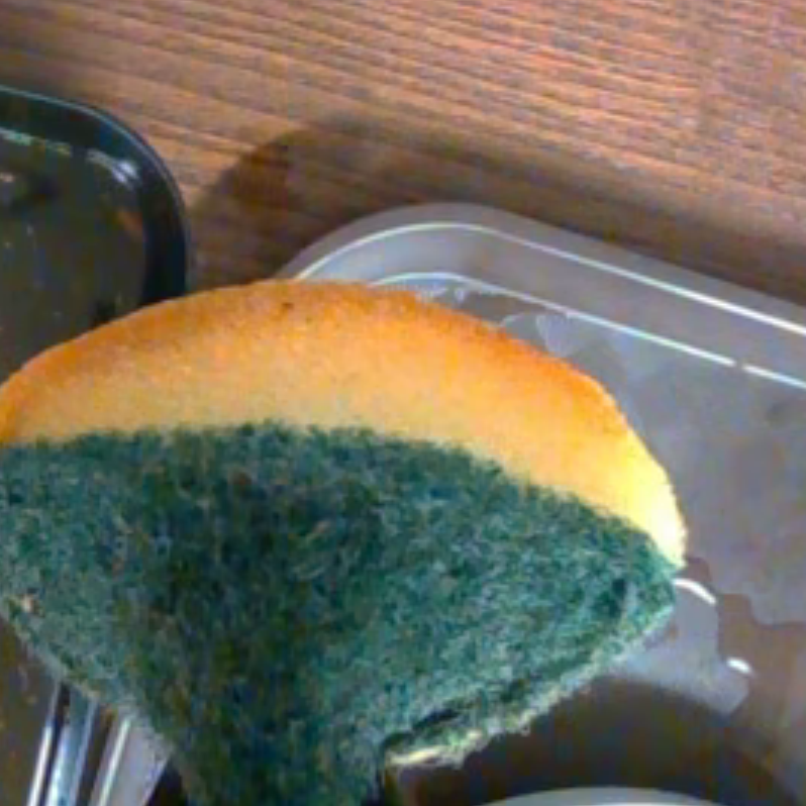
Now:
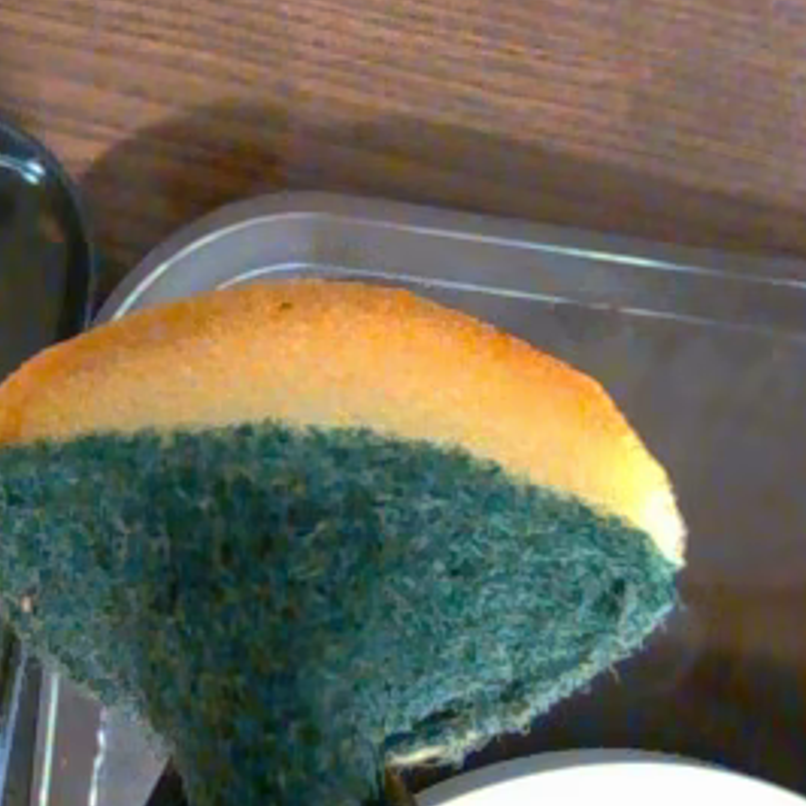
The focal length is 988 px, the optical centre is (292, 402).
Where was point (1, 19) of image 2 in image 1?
[83, 16]
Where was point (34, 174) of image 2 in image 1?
[125, 173]
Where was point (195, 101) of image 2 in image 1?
[272, 104]
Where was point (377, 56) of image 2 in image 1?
[453, 64]
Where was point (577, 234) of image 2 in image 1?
[644, 246]
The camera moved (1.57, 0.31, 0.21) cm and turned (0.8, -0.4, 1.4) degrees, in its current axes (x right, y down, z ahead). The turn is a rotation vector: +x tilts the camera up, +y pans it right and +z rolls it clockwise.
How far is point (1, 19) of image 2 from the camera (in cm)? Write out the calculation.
Same point in image 1: (83, 16)
Lens distortion: small
Without the rotation = (83, 16) rotated by (-0.8, 0.4, -1.4) degrees = (82, 37)
Shift in x = 82 - 1 = 81 px
Pixels from centre = 82 - 292 = -210 px
Depth = (focal length * move right - pixels from centre * move ahead) / shift = (988 * 1.57 - (-210) * 0.21) / 81 = (1551.16 - (-44.1)) / 81 = 1595.26 / 81 = 19.7 cm
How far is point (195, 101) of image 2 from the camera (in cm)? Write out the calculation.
Same point in image 1: (272, 104)
Lens distortion: small
Without the rotation = (272, 104) rotated by (-0.8, 0.4, -1.4) degrees = (272, 120)
Shift in x = 272 - 195 = 77 px
Pixels from centre = 272 - 292 = -20 px
Depth = (focal length * move right - pixels from centre * move ahead) / shift = (988 * 1.57 - (-20) * 0.21) / 77 = (1551.16 - (-4.2)) / 77 = 1555.36 / 77 = 20.2 cm
